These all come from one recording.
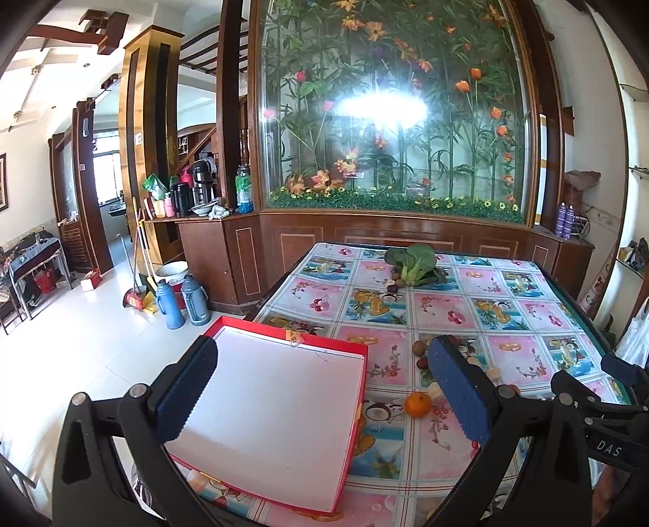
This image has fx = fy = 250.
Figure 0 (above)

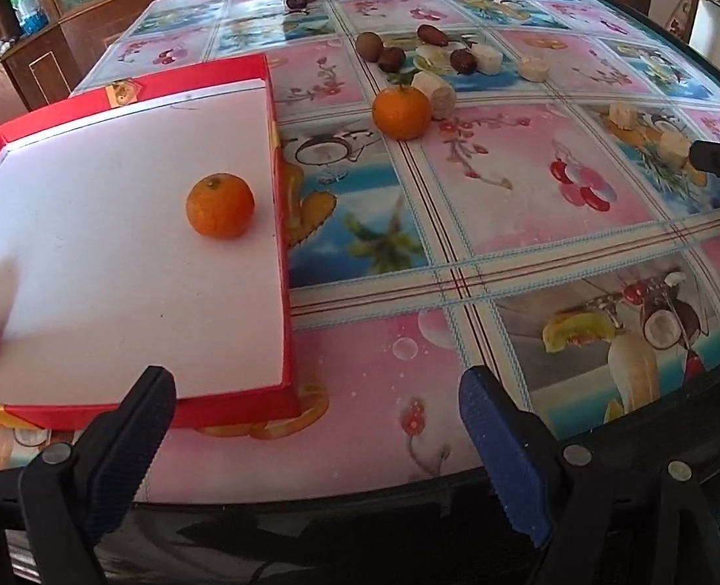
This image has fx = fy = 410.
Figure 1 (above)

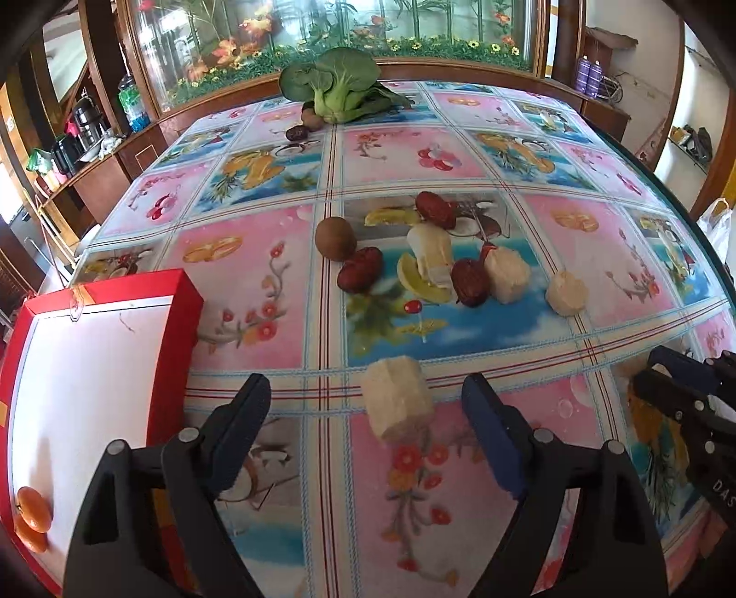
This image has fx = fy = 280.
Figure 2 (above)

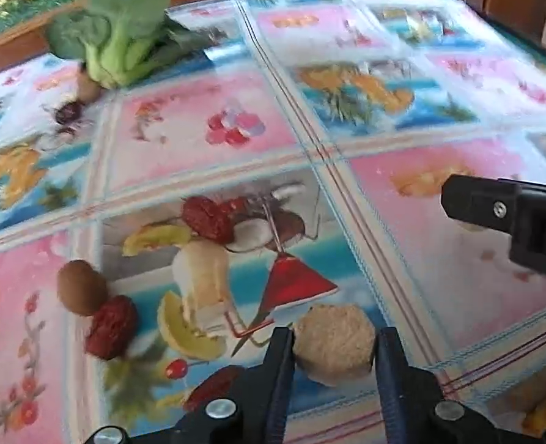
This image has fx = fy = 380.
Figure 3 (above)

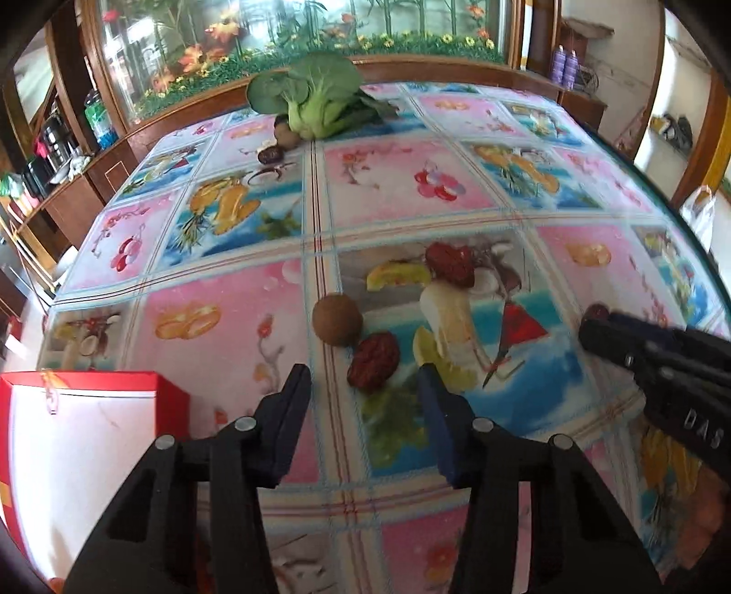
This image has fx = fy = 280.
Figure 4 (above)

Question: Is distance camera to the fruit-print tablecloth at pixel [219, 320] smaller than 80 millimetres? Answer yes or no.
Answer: no

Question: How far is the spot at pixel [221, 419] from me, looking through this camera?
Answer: Somewhere near 113 millimetres.

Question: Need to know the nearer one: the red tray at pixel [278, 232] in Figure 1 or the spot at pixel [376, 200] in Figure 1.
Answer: It's the red tray at pixel [278, 232] in Figure 1.

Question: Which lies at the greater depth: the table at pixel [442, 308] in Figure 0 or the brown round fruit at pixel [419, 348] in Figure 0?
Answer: The table lies farther out.

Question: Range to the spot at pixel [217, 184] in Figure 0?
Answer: The depth is 1591 millimetres.

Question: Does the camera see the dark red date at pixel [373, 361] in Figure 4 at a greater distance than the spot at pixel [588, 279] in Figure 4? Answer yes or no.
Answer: no

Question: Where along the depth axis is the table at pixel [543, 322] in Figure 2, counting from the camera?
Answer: The camera is 128 millimetres from the table at pixel [543, 322] in Figure 2.

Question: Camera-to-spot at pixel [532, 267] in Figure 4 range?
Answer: Maybe 151 millimetres.

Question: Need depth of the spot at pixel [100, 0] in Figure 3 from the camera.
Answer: It's about 264 millimetres away.

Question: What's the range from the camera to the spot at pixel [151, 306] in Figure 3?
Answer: It's roughly 155 millimetres from the lens.

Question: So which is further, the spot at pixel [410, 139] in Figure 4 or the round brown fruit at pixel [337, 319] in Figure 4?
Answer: The more distant is the spot at pixel [410, 139] in Figure 4.

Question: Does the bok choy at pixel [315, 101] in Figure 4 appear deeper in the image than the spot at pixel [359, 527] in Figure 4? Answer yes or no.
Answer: yes

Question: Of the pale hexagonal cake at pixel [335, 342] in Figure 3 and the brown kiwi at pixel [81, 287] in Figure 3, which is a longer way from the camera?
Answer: The brown kiwi is further away.

